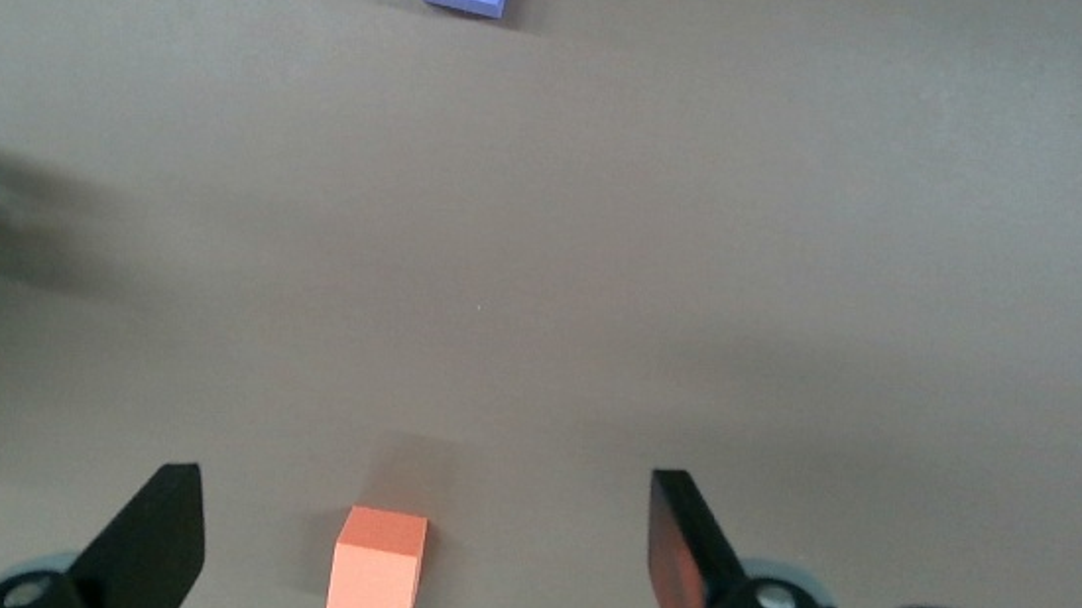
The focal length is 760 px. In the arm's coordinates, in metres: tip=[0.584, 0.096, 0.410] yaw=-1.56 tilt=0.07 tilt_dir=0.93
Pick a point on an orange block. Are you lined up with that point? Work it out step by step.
Orange block: at (374, 575)
Where the gripper would land: (494, 244)
Offset right in the image ≈ -0.087 m
Offset up in the image ≈ -0.233 m
Image right, in the arm's axes = (cos(yaw), sin(yaw)) = (cos(-1.56), sin(-1.56)) = (0.011, -1.000)
Image up, in the arm's axes = (-sin(yaw), cos(yaw)) = (1.000, 0.011)
Move = offset right × image right + offset up × image up = -0.087 × (0.011, -1.000) + (-0.233) × (1.000, 0.011) = (-0.234, 0.084) m
New position = tip + move = (0.584, 0.096) + (-0.234, 0.084) = (0.350, 0.180) m
Distance to move = √((-0.234)² + 0.084²) = 0.249 m
Lined up (within 0.02 m)? 0.249 ≥ 0.02, so no
